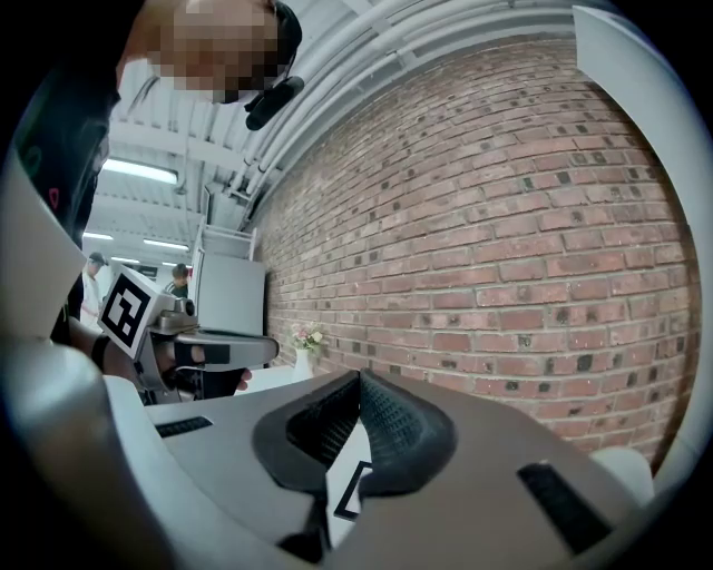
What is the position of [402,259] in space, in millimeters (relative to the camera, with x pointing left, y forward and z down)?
(-147, 570, -87)

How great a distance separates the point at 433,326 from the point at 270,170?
1972 mm

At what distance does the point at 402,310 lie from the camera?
55.2 cm

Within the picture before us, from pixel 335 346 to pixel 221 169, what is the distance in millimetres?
2761

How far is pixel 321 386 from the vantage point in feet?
0.260

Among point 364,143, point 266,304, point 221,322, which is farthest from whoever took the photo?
point 266,304

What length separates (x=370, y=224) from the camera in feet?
2.250

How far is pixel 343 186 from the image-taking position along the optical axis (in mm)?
837

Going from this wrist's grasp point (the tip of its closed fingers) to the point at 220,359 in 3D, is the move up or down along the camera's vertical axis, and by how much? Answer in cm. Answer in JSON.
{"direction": "down", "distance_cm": 1.9}

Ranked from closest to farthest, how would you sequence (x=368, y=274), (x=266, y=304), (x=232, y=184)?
(x=368, y=274)
(x=266, y=304)
(x=232, y=184)

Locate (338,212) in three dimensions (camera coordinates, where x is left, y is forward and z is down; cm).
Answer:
(11.5, 84.3, -38.5)

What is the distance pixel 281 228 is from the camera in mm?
1370

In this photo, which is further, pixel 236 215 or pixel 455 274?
pixel 236 215

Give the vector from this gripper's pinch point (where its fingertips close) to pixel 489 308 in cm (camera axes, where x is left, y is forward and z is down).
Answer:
(-34.8, 27.4, 1.0)

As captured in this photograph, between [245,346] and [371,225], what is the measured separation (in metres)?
0.637

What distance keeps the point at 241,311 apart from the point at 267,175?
4.661 feet

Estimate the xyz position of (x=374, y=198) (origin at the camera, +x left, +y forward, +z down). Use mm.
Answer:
(-64, 681, -374)

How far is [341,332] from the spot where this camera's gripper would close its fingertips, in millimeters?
652

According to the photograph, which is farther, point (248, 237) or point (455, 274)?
point (248, 237)

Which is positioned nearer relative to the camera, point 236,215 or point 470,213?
point 470,213

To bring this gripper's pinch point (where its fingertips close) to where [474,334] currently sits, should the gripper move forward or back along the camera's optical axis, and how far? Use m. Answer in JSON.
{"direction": "forward", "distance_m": 0.292}

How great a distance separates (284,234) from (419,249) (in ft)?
3.785

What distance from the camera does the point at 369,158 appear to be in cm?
73.5

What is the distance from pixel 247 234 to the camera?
1.730m

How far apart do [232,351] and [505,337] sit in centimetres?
54.6

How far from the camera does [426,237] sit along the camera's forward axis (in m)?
0.519

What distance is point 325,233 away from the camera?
2.931 feet
